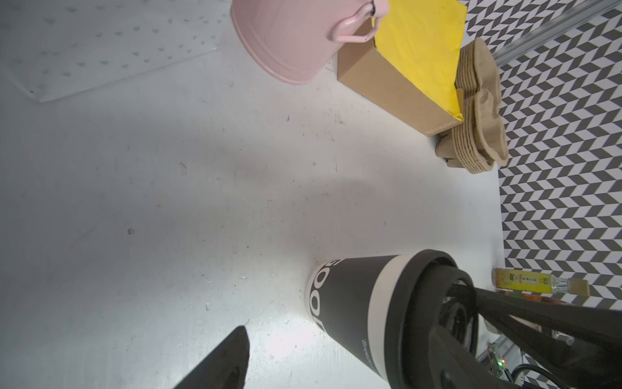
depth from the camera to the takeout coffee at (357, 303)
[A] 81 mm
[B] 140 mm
[B] 140 mm
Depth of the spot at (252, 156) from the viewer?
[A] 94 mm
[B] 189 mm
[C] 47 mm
[B] 189 mm
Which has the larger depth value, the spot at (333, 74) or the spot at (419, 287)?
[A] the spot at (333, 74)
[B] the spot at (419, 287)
[A] the spot at (333, 74)
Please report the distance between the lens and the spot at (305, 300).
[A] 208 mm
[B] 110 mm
[A] 208 mm
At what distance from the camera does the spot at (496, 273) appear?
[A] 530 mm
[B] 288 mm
[A] 530 mm
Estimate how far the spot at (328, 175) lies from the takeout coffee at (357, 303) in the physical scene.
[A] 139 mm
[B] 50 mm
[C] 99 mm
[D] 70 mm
[A] 139 mm
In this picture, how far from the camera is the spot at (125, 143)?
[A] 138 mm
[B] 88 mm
[A] 138 mm
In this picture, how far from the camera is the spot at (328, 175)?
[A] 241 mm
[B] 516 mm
[A] 241 mm
